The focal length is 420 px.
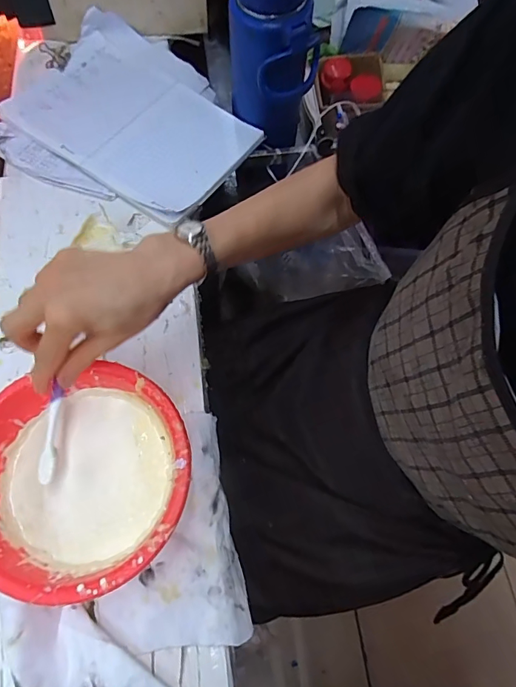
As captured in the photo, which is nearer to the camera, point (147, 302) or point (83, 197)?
point (147, 302)

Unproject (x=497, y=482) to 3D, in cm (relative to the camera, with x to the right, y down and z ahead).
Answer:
(12.6, 7.4, 22.9)

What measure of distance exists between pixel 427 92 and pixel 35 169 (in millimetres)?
483

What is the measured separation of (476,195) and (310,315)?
28.6 cm

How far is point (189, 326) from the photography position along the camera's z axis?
0.484 m

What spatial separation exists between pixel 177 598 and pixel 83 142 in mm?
549

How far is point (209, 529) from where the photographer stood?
39.8 centimetres

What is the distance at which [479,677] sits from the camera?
1004 mm

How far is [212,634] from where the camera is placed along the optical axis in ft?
1.194

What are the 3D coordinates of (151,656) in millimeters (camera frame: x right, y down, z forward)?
(-93, 273, 356)

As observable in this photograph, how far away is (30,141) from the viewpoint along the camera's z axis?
1.803ft

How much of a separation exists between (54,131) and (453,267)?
1.780 ft

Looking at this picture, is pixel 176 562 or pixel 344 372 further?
pixel 344 372

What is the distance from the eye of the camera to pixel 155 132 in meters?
0.579

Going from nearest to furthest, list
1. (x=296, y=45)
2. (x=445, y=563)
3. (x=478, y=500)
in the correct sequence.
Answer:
(x=478, y=500)
(x=445, y=563)
(x=296, y=45)

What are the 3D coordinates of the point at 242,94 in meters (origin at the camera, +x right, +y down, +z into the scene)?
(-0.022, -0.339, 0.575)

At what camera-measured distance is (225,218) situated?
36.9 centimetres

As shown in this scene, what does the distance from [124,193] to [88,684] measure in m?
0.516

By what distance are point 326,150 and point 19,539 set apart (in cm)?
59.1

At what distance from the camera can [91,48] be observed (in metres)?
0.615

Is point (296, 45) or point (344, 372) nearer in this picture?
point (344, 372)

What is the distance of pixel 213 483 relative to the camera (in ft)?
1.369

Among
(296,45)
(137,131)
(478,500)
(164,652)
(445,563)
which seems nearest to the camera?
(478,500)
